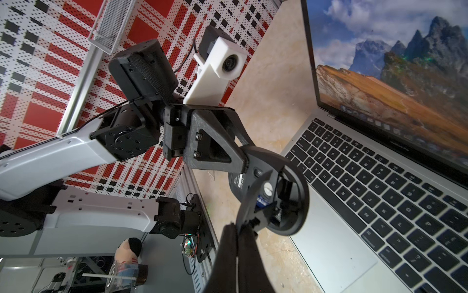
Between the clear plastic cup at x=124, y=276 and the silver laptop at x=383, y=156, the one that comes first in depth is the silver laptop.
